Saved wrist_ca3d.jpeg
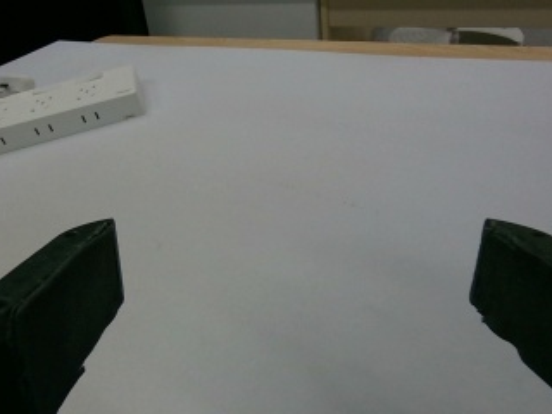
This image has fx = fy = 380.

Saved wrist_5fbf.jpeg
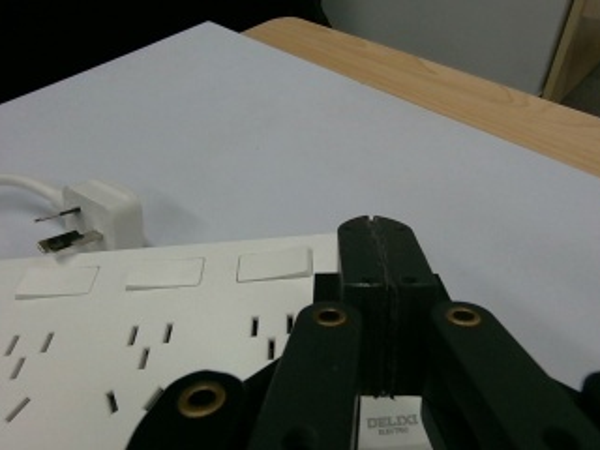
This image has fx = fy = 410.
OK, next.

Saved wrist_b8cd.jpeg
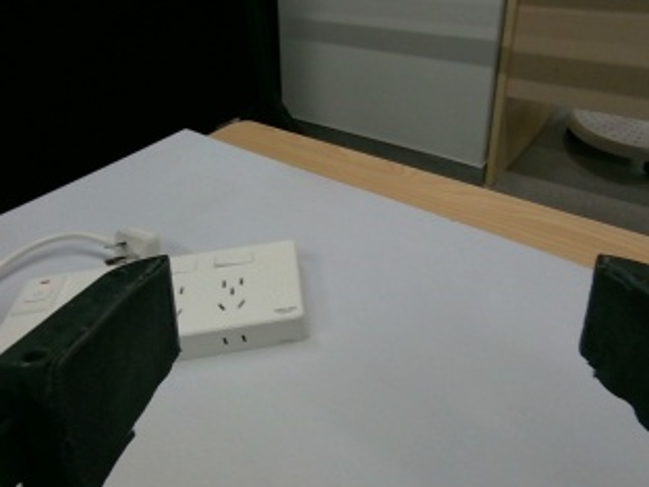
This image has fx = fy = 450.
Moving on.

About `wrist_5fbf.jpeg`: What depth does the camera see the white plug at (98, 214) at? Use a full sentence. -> The white plug at (98, 214) sits 18.8 centimeters from the camera.
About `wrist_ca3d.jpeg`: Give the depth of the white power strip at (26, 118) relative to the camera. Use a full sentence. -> The distance from the camera to the white power strip at (26, 118) comes out to 33.5 centimeters.
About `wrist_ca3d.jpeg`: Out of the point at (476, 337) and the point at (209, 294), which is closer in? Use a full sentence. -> Between the point at (476, 337) and the point at (209, 294), the one that comes first in depth is the point at (476, 337).
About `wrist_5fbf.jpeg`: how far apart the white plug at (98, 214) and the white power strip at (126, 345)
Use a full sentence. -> The distance from the white plug at (98, 214) to the white power strip at (126, 345) is 6.8 centimeters.
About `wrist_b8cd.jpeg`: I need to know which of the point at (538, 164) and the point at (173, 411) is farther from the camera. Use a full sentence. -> Of the point at (538, 164) and the point at (173, 411), the one farther from the camera is the point at (538, 164).
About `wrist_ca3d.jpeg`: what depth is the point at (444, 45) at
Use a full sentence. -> From where the picture was taken, the point at (444, 45) is about 44.9 centimeters away.
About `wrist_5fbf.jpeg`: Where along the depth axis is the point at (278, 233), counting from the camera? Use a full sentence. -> The camera is separated from the point at (278, 233) by 20.9 centimeters.
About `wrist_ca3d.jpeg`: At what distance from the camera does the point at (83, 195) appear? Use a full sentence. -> The point at (83, 195) sits 26.8 centimeters from the camera.
